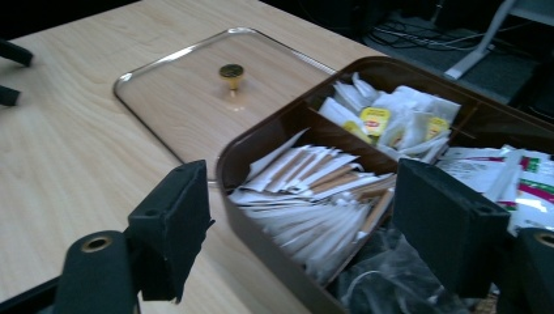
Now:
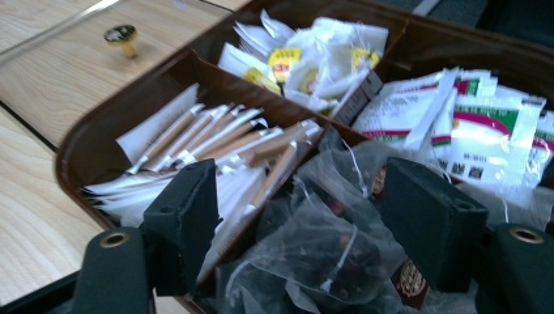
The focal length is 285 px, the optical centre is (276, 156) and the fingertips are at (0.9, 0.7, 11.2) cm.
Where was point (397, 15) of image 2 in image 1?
[470, 94]
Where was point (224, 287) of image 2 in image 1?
[346, 289]
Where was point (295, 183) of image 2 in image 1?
[394, 221]
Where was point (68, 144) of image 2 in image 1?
[220, 162]
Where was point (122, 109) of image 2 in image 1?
[253, 140]
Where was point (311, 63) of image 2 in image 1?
[400, 125]
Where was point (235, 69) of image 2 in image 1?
[336, 120]
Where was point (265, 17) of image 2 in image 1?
[357, 78]
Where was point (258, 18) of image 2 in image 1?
[350, 79]
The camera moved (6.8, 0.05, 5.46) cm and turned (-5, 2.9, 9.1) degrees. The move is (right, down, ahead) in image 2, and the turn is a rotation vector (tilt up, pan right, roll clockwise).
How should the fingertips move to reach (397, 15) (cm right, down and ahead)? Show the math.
Same point in image 1: (470, 94)
Lens distortion: small
With the camera's turn undone = (470, 94) rotated by (5, -2.9, -9.1) degrees = (441, 41)
Disparity in x = 441 - 397 = 44 px
Pixels from centre = 441 - 276 = 165 px
Depth = (focal length * move right - pixels from centre * move ahead) / disparity = (285 * 6.8 - 165 * 5.46) / 44 = (1938 - 900.9) / 44 = 1037.1 / 44 = 23.6 cm
Right of the camera = (x - centre x) * depth / focal length = (397 - 276) * 23.6 / 285 = 10.0 cm
Down from the camera = (y - centre y) * depth / focal length = (15 - 156) * 23.6 / 285 = -11.7 cm
Offset = (right, down, depth) - fingertips = (10.0, -11.7, 23.6) - (0.9, 0.7, 11.2) = (9.1, -12.4, 12.4) cm
Would the fingertips close on that exact spot? no
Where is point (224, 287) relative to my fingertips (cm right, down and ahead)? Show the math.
Same point in image 1: (346, 289)
Lens distortion: small
With the camera's turn undone = (346, 289) rotated by (5, -2.9, -9.1) degrees = (346, 248)
Disparity in x = 346 - 224 = 122 px
Pixels from centre = 346 - 276 = 70 px
Depth = (focal length * move right - pixels from centre * move ahead) / disparity = (285 * 6.8 - 70 * 5.46) / 122 = (1938 - 382.2) / 122 = 1555.8 / 122 = 12.8 cm
Right of the camera = (x - centre x) * depth / focal length = (224 - 276) * 12.8 / 285 = -2.3 cm
Down from the camera = (y - centre y) * depth / focal length = (287 - 156) * 12.8 / 285 = 5.9 cm
Offset = (right, down, depth) - fingertips = (-2.3, 5.9, 12.8) - (0.9, 0.7, 11.2) = (-3.2, 5.2, 1.6) cm
Would the fingertips close on that exact spot? no
